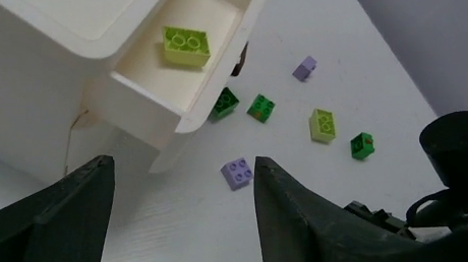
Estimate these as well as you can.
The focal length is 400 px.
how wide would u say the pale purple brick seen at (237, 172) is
Maybe 3.3cm.
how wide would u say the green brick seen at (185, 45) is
Maybe 4.6cm.
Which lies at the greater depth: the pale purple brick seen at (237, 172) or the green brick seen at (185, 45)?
The pale purple brick is further.
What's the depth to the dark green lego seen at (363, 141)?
Maybe 63.2cm.
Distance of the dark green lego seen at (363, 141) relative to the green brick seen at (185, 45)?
37.6cm
